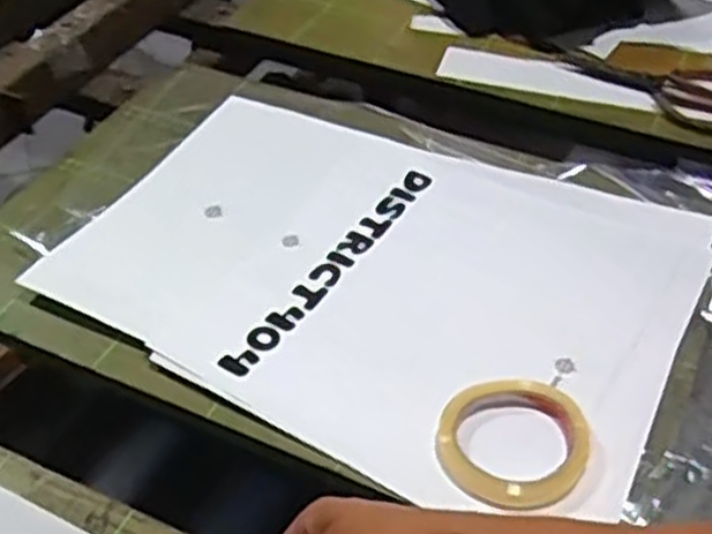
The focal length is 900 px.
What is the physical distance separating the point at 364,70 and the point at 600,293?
0.41 m

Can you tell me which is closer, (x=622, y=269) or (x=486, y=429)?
(x=486, y=429)

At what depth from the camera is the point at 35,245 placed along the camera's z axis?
2.469 feet

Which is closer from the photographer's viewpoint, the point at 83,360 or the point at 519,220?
the point at 83,360

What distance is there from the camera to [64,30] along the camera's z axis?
0.93 metres

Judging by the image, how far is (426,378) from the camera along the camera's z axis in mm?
660

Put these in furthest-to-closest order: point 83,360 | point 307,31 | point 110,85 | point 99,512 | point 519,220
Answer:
point 307,31
point 110,85
point 519,220
point 83,360
point 99,512

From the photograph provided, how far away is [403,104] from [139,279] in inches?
15.75

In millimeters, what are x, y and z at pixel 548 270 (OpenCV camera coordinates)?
(155, 3, 728)

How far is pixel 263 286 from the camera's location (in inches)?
28.46

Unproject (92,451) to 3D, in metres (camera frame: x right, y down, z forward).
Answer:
(-0.424, 0.297, 1.438)

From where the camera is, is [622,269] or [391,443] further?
[622,269]

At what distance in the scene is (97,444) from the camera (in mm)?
1439

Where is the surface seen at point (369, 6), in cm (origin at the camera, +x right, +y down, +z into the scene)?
(1.6, -30.0, 104.1)

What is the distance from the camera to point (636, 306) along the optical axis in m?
0.70

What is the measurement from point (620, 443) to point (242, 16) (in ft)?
2.33

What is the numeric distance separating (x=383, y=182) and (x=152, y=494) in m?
0.57

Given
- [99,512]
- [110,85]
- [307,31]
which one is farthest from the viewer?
[307,31]

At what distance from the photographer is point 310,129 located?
2.894 ft

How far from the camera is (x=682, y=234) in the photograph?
740 millimetres

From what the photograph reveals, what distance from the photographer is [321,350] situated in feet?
2.19

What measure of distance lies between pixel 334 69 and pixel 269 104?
0.423 ft

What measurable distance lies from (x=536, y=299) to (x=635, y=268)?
88mm
